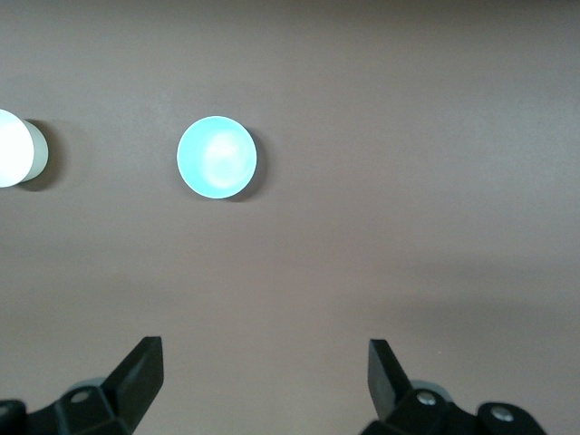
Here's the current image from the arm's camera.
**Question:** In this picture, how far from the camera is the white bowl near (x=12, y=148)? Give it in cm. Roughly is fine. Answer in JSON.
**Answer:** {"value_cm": 54}

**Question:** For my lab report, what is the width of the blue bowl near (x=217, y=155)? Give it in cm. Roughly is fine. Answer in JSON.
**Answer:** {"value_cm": 12}

